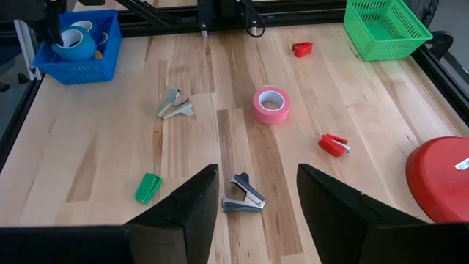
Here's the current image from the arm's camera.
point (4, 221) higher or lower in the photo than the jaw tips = lower
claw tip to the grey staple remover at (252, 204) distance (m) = 0.21
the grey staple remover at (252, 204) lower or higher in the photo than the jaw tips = lower
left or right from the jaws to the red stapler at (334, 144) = right
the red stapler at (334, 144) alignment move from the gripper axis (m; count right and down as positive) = 0.13, 0.09
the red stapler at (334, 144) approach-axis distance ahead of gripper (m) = 0.23
